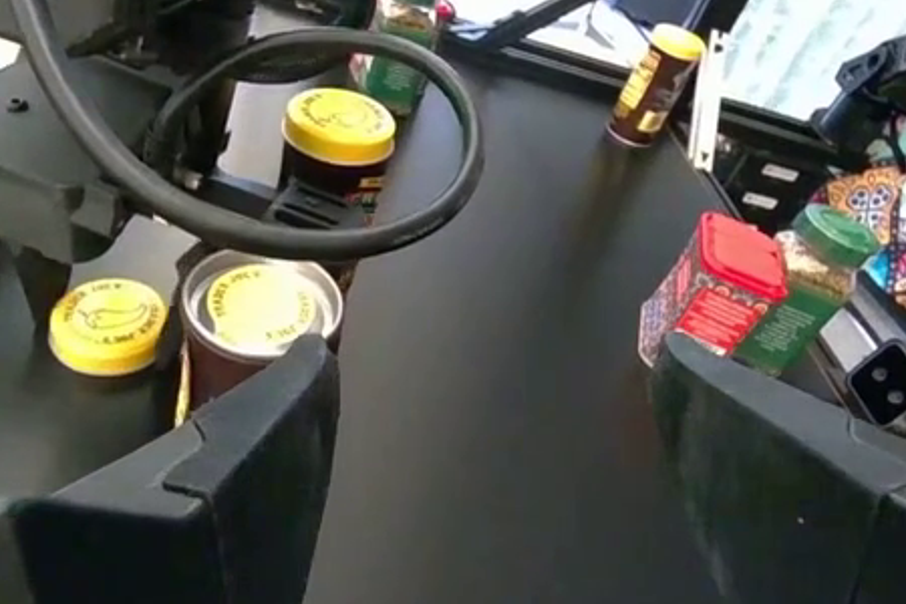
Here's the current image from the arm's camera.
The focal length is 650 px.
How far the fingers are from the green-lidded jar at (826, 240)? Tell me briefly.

Around 32.1cm to the green-lidded jar at (826, 240).

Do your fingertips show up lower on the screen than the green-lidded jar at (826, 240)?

Yes.

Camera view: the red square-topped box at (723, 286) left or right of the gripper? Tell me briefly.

Going by the photo, right.

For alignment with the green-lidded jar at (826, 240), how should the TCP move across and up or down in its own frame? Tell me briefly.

Shift 20.5cm to the right and 5.8cm down.

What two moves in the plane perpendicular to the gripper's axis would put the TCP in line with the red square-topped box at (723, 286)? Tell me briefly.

You'd move 14.2cm to the right and 7.6cm down.

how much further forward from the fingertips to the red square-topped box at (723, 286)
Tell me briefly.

About 22.0cm.

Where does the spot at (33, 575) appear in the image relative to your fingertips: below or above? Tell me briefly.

In the image, the spot at (33, 575) is below the fingertips.

